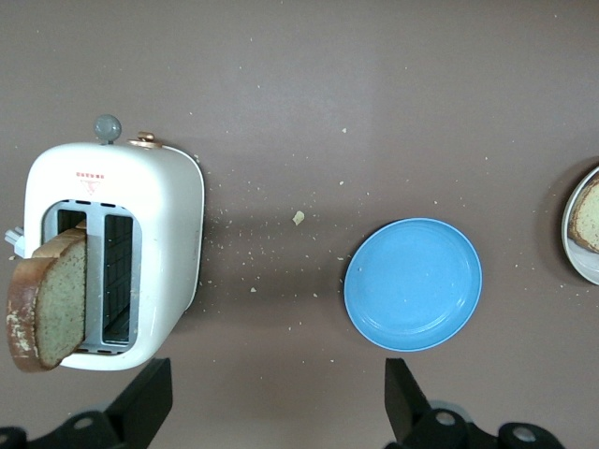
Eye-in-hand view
(1) If the image were cropped to keep only x >= width / 2, would the toaster be cut out?
Solution: yes
(2) To blur out the toaster for privacy, which half of the image should I blur, left or right?
Solution: left
(3) Would the horizontal pixel coordinate of the centre be smaller than that of the blue plate at (x=415, y=276)?
Solution: yes
